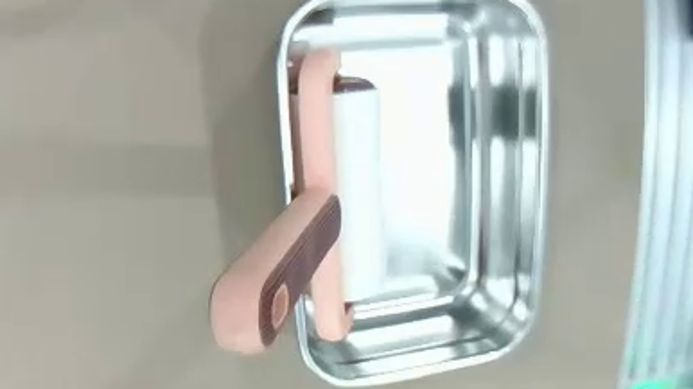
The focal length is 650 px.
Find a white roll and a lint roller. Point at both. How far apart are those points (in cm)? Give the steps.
White roll: pixel (356, 106), depth ≈ 28.4 cm
Lint roller: pixel (295, 259), depth ≈ 21.0 cm
Offset in the image plane ≈ 7.1 cm
Depth offset = 28.4 - 21.0 = 7.4 cm
Straight-line distance = sqrt(offset in the image plane^2 + depth offset^2) = sqrt(7.1^2 + 7.4^2) = 10.3 cm
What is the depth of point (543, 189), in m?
0.300
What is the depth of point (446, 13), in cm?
31.5
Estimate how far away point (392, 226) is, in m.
0.355
